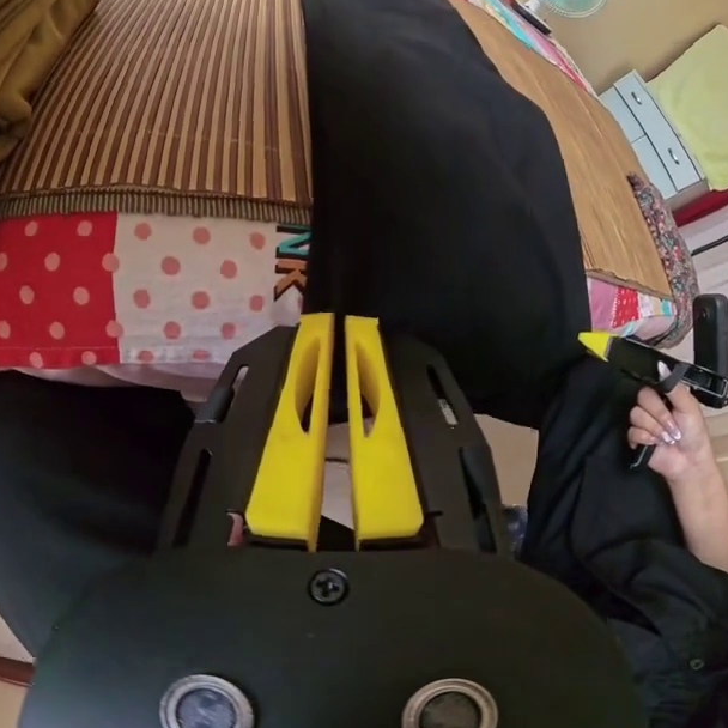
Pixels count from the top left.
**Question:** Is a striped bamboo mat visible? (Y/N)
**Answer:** Y

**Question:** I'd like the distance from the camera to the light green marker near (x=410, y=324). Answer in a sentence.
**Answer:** I don't see the light green marker anywhere in the frame.

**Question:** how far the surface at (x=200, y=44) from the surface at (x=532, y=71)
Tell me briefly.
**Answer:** Roughly 86.6 cm in a straight line.

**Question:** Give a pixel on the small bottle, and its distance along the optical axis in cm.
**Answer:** I can't spot any small bottle.

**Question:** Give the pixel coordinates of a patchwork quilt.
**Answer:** (x=123, y=289)

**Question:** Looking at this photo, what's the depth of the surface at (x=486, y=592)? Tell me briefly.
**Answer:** About 5.0 cm.

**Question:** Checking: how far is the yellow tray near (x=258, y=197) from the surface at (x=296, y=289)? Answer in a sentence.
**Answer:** I can't answer that: there isn't a yellow tray in the photo.

